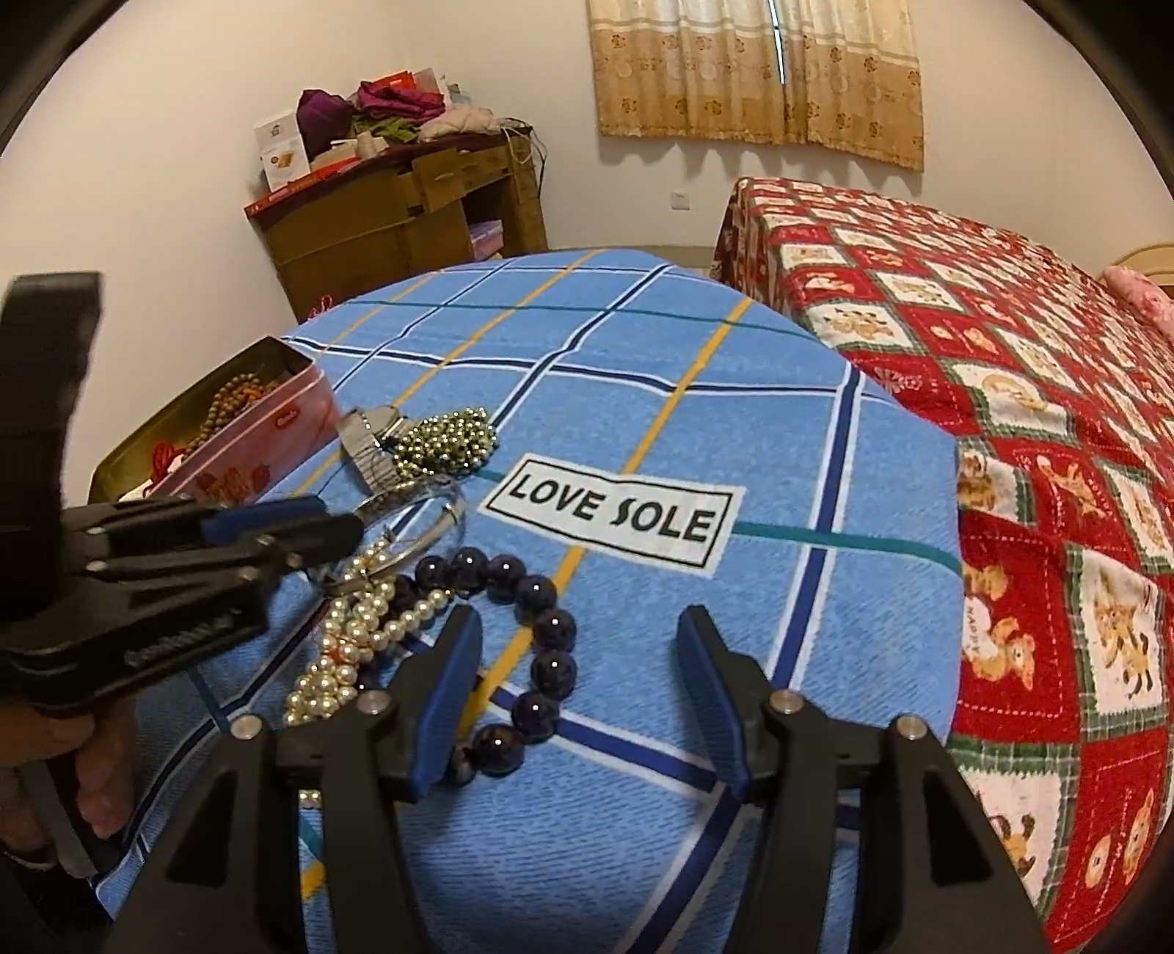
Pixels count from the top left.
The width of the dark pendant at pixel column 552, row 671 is 1.3 centimetres.
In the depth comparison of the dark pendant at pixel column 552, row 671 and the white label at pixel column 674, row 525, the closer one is the dark pendant.
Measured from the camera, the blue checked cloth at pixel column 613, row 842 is 8.2 centimetres away.
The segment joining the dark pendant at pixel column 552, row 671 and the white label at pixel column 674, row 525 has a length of 6.6 centimetres.
